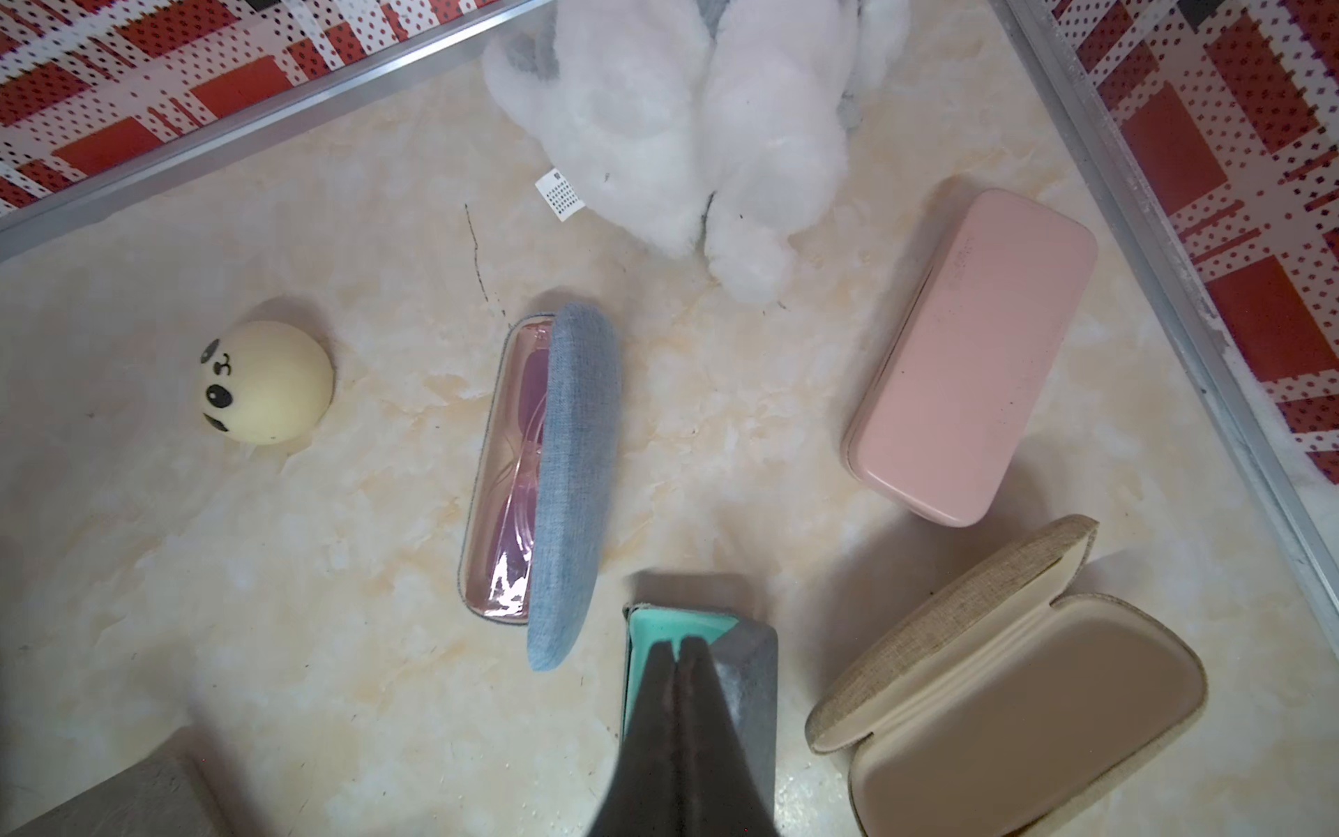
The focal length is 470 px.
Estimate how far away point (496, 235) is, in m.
0.319
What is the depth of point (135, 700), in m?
0.288
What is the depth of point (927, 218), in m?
0.292
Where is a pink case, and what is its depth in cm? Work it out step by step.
Pixel: (946, 408)
Opposite edges: (901, 501), (1048, 209)
Apparent size = √((1048 - 901)² + (501 - 209)²) = 327 px
Actual size ≈ 17.3 cm
Distance from the camera = focal length × actual size / apparent size = 470 × 17.3 / 327 = 24.9 cm
